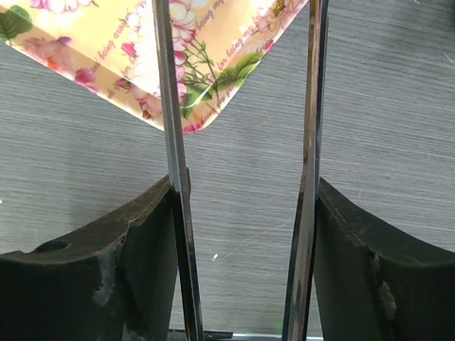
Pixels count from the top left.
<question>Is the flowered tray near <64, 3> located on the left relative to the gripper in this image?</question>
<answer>yep</answer>
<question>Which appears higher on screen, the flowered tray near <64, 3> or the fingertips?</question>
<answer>the flowered tray near <64, 3></answer>
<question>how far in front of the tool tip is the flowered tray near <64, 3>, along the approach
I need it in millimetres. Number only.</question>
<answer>93</answer>
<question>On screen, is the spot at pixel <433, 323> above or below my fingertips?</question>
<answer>below</answer>
